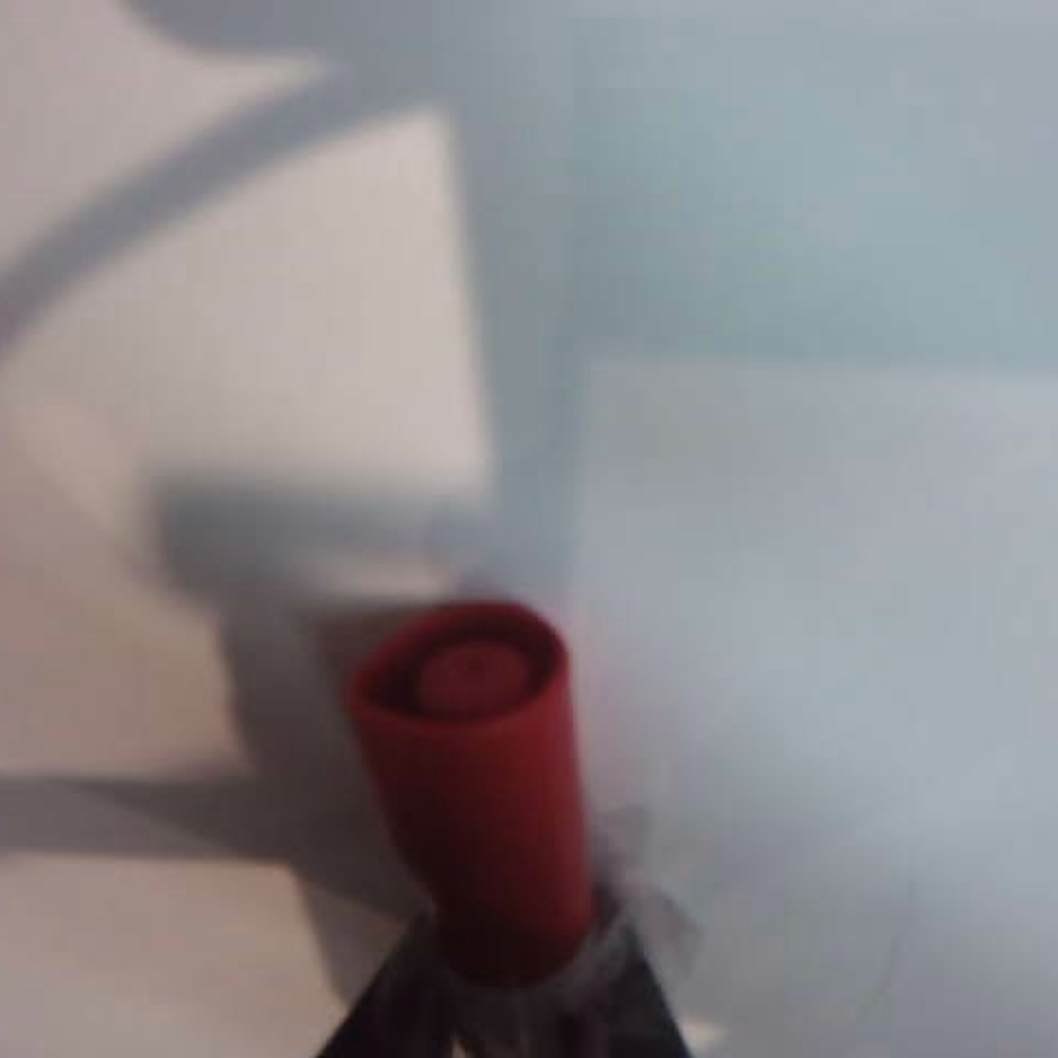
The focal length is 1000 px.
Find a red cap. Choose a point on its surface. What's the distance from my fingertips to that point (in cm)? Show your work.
Where the fingertips would meet: at (527, 916), depth ~ 9.6 cm
Red cap: at (459, 706), depth ~ 7.2 cm
Forward = object depth - fingertip depth = 7.2 - 9.6 = -2.4 cm
Right of the fingertips ~ -0.3 cm
Down from the fingertips ~ -2.4 cm
Total distance = sqrt(forward**2 + right**2 + down**2) = sqrt((-2.4)**2 + (-0.3)**2 + (-2.4)**2) = 3.4 cm
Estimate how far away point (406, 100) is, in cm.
6.2
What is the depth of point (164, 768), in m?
0.095
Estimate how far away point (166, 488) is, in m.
0.078
